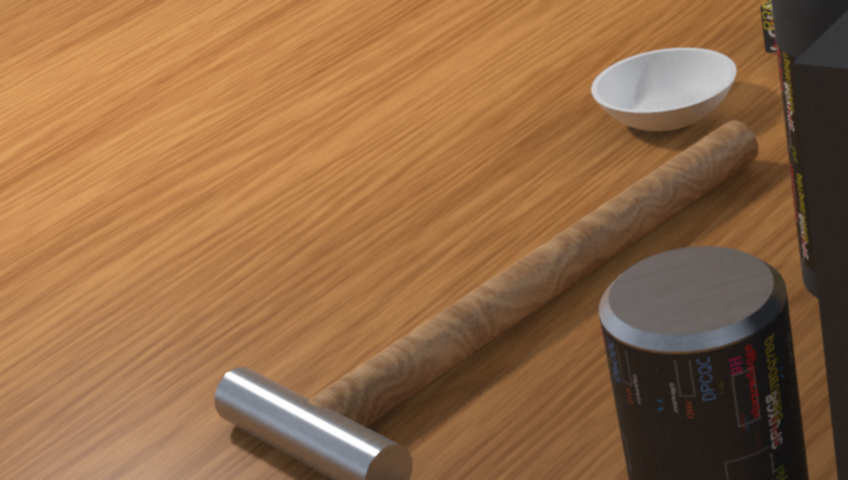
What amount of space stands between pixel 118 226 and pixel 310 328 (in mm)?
197

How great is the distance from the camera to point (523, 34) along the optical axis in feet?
3.787

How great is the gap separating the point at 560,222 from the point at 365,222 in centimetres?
11.4

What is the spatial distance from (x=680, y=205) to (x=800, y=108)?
0.362 metres

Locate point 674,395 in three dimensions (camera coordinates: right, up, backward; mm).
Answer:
(86, -53, -600)

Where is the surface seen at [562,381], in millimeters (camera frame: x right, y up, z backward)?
(63, -65, -797)

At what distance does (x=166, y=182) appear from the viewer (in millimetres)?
1067

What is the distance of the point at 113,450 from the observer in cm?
82.3

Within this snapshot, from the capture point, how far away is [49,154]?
1.140 metres

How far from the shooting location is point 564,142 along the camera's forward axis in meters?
1.006

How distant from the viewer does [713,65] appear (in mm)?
1013

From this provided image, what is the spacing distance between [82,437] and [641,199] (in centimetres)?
30.0

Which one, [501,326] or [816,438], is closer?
[816,438]

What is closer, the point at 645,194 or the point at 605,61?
the point at 645,194

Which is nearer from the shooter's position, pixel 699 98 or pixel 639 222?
pixel 639 222

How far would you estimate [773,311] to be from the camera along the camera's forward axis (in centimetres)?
59.7

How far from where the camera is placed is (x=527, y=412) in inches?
30.78
